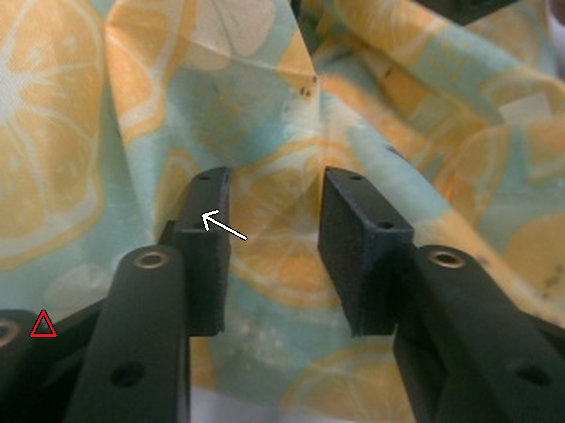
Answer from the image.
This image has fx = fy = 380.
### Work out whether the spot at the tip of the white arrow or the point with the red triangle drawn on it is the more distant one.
The spot at the tip of the white arrow is the farther one.

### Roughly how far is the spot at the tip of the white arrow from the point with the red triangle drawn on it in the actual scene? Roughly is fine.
It's about 4 cm.

